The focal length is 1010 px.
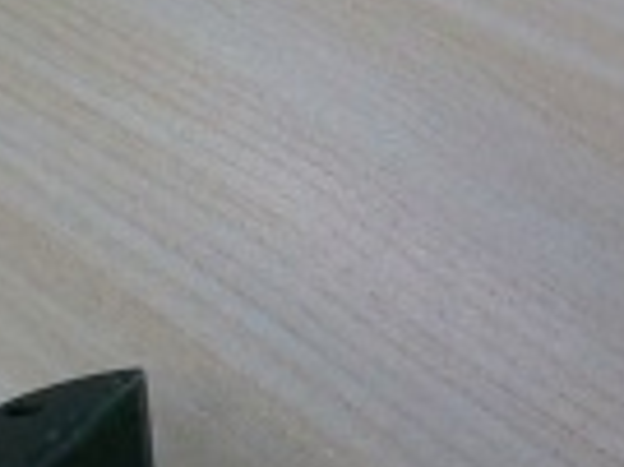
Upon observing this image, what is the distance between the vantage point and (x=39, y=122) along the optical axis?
0.449ft

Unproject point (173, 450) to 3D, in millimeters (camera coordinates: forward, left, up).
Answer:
(109, 14, -23)

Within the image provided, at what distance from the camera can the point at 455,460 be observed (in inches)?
4.00

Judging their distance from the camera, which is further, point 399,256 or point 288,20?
point 288,20

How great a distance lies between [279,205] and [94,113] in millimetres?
29

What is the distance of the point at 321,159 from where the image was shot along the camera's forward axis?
126 millimetres

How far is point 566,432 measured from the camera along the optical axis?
0.330ft

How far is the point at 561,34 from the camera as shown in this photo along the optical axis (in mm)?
130

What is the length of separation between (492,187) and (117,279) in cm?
4.4

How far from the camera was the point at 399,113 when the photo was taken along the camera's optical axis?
0.128m

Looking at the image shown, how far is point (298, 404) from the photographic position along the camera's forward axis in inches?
4.28

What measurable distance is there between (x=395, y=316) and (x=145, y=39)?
0.054 m

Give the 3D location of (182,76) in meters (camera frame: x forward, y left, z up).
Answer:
(0.137, 0.015, 0.020)

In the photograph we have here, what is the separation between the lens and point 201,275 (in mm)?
120

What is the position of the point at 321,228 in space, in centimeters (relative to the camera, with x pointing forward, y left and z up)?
(12.0, -0.2, 0.0)

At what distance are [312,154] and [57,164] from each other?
0.031m

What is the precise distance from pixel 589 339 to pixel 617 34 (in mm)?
45

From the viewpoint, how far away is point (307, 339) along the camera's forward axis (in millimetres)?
113

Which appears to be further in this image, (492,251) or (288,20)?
(288,20)

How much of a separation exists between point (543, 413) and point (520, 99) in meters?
0.043
